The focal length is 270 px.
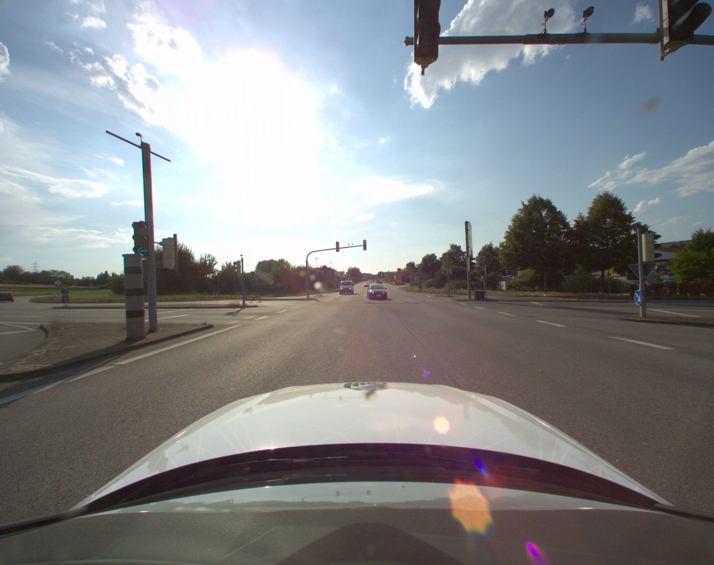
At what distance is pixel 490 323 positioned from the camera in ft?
32.6

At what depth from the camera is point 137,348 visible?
6803 mm

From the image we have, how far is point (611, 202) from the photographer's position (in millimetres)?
24048

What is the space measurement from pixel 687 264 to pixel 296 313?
126 feet

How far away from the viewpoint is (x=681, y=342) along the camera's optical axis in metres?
6.43

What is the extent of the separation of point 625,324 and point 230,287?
45402mm

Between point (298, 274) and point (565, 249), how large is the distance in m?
43.4

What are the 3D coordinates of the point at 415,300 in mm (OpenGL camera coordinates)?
(4521, -1668, -22625)

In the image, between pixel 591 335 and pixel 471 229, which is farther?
pixel 471 229

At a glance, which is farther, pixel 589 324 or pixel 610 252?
pixel 610 252

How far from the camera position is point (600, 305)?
16.2 metres

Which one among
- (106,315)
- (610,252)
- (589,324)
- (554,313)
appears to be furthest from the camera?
(610,252)

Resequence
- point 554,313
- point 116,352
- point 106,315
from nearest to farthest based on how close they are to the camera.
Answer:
1. point 116,352
2. point 554,313
3. point 106,315

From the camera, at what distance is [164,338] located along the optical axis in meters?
7.72

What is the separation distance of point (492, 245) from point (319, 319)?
48.0 m

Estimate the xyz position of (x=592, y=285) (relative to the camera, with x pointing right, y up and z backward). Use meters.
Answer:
(25.44, -0.52, -29.42)

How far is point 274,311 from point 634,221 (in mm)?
31456

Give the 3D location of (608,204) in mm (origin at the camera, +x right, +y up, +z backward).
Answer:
(22039, 6695, -23882)

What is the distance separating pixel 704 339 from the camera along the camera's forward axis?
22.4 feet

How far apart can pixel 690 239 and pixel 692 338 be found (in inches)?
1291

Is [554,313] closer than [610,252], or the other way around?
[554,313]

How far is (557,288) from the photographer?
1269 inches

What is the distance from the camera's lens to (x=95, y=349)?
20.9ft
